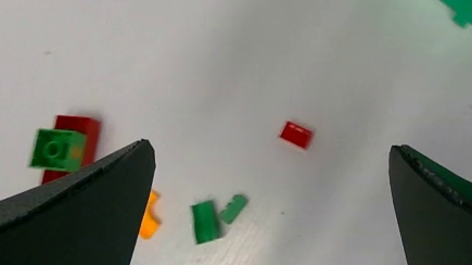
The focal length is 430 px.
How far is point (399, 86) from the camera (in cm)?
37.3
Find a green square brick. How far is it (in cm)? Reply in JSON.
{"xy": [58, 151], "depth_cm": 33.9}
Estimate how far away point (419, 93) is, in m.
0.370
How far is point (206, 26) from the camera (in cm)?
40.0
